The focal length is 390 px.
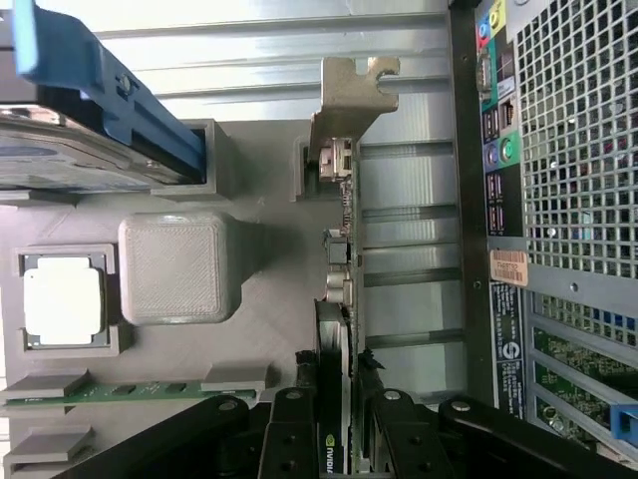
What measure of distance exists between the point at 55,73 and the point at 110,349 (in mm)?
186

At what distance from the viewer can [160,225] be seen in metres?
0.099

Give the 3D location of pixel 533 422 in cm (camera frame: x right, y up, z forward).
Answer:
(12.9, -10.7, 23.2)

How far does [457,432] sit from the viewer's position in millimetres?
94

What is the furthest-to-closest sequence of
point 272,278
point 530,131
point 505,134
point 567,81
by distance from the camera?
point 272,278, point 505,134, point 530,131, point 567,81

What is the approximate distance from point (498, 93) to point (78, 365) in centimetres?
28.8

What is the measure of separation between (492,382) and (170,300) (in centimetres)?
21.0

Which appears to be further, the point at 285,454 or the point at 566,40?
the point at 566,40

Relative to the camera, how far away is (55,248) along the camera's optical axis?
8.85 inches

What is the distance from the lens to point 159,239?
9.9 centimetres

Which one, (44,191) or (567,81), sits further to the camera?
(44,191)

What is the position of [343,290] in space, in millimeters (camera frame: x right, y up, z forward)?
(10, -18, 151)

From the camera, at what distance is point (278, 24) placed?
0.241 metres

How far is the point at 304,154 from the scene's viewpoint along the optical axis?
20.3 cm

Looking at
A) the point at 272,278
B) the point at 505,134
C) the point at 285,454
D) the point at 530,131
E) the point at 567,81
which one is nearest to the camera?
the point at 285,454

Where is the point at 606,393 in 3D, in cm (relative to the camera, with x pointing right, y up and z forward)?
(12.2, -6.3, 16.4)

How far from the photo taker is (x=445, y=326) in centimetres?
25.0

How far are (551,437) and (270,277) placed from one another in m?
0.177

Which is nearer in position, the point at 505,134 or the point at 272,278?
the point at 505,134

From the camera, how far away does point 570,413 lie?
232 millimetres

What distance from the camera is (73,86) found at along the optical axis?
87mm

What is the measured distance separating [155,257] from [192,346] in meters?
0.157

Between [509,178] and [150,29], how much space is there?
0.229 metres
